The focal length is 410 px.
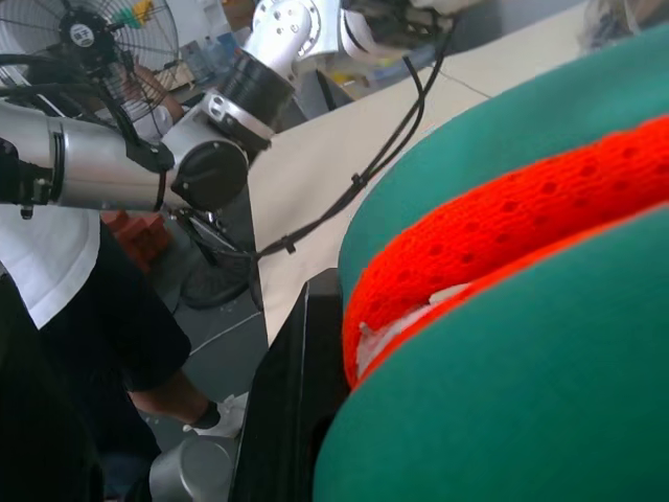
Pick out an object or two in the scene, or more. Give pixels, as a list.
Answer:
- person (63,314)

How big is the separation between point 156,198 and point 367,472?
0.293m

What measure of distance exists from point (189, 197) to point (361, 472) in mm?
293

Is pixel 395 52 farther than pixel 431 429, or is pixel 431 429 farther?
pixel 395 52

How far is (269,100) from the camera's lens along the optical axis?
318 millimetres

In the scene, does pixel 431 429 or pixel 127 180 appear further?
pixel 127 180

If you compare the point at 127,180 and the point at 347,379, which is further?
the point at 127,180

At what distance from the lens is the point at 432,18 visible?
0.273 meters

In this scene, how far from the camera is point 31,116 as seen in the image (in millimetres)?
261

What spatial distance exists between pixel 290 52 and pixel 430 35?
0.102 m

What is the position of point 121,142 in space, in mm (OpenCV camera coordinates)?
(-144, -75, 284)

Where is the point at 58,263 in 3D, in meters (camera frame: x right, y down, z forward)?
(-0.389, 0.018, 0.586)

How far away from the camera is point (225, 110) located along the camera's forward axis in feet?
1.030

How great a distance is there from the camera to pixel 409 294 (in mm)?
61

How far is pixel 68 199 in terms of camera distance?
0.906 ft

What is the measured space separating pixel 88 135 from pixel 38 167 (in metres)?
0.037

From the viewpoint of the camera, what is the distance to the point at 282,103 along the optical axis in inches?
12.86

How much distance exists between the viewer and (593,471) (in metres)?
0.044
